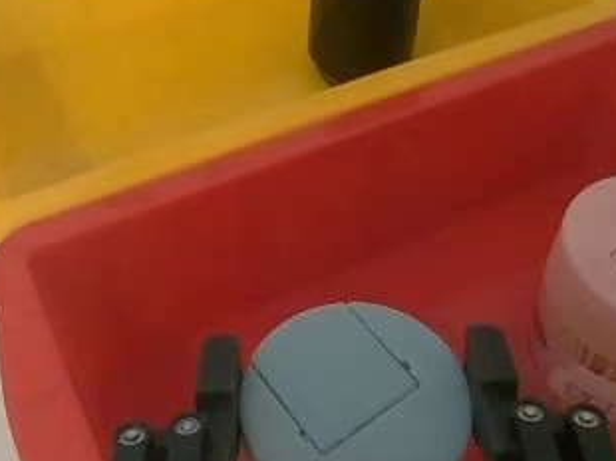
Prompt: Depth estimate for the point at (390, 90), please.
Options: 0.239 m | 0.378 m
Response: 0.239 m

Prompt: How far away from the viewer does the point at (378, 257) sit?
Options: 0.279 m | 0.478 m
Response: 0.279 m

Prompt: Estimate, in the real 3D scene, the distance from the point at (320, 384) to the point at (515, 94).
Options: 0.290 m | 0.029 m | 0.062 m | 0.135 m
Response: 0.135 m

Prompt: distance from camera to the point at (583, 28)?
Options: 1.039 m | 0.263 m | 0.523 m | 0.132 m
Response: 0.263 m

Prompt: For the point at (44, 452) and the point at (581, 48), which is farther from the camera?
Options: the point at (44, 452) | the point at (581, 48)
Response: the point at (581, 48)

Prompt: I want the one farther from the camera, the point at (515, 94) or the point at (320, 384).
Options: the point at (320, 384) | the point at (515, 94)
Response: the point at (515, 94)

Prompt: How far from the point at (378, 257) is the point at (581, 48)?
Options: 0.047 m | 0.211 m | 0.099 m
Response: 0.099 m

